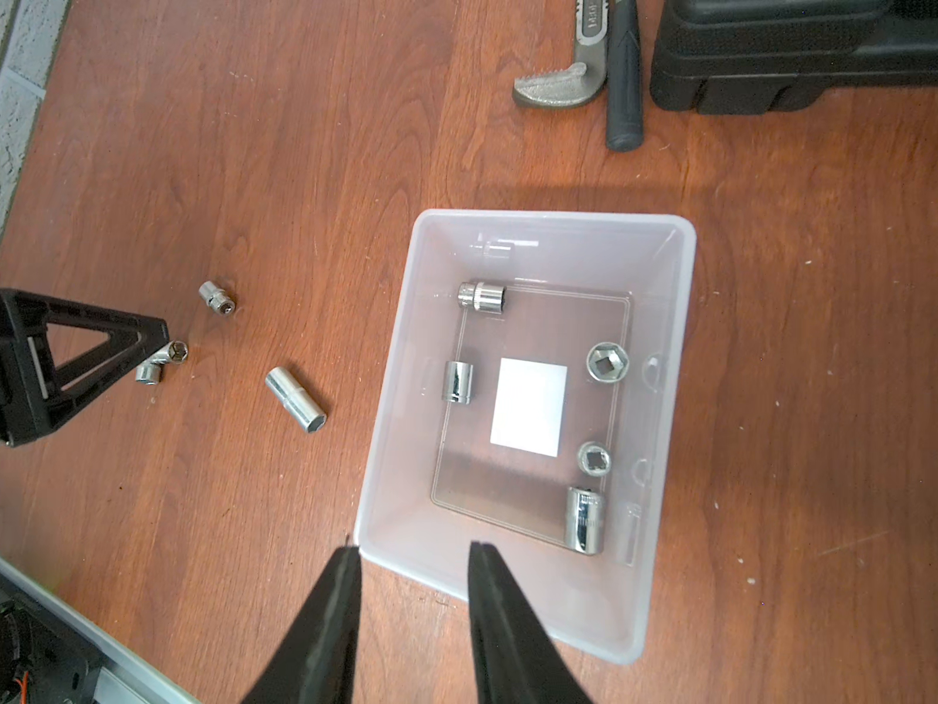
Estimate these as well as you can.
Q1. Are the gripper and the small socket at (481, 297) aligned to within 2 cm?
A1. no

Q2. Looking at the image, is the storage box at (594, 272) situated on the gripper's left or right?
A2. right

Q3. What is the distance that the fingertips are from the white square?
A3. 14.1 cm

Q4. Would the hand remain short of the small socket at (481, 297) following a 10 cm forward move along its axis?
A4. yes

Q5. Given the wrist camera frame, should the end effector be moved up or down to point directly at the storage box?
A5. up

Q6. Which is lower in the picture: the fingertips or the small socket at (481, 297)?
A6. the fingertips

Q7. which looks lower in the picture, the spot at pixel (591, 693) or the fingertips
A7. the spot at pixel (591, 693)

